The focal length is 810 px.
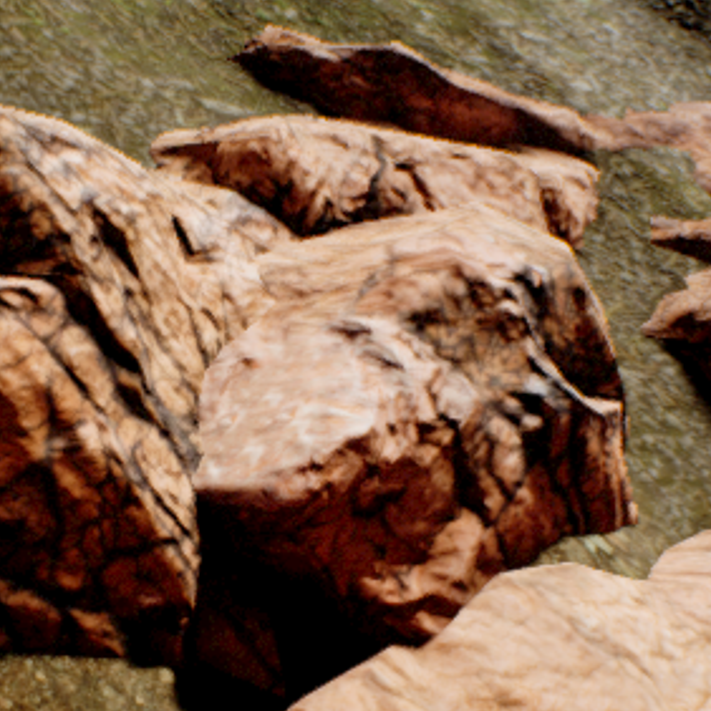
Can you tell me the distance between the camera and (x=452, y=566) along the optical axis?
19877mm

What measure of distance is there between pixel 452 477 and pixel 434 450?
0.98 m

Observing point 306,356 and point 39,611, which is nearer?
point 39,611

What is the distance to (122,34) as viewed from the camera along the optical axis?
35564mm

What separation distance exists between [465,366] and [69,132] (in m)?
11.9

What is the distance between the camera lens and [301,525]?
17.7 meters

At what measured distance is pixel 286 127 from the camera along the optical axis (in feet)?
98.6

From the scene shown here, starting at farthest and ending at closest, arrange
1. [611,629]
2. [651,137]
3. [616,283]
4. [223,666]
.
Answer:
[651,137]
[616,283]
[611,629]
[223,666]

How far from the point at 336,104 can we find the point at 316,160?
10.2m

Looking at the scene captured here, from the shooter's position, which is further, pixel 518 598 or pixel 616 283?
pixel 616 283

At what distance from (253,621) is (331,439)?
15.3 feet

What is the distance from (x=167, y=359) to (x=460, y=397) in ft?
24.6

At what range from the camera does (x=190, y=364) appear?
2136cm

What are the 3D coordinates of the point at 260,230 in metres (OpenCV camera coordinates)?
(-3.43, -4.15, 28.27)

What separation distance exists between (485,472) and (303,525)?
5487mm

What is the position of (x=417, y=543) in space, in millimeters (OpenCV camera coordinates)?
(1411, 4681, 19879)

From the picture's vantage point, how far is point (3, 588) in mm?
15311

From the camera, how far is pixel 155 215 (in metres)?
21.7

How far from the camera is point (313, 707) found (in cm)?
1723

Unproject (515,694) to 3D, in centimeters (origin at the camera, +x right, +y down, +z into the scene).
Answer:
(346, 759, 1793)

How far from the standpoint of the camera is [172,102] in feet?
110

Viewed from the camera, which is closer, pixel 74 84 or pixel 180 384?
pixel 180 384

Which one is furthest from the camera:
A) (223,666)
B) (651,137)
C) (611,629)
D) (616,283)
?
(651,137)
